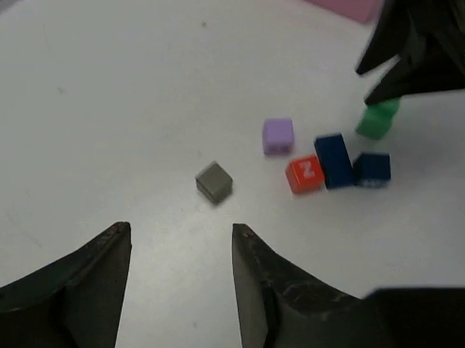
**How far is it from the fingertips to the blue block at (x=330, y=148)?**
0.312 metres.

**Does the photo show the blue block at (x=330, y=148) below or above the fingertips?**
Above.

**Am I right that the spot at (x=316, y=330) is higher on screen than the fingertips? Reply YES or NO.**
NO.

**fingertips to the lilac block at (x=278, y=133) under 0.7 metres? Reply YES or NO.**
YES.

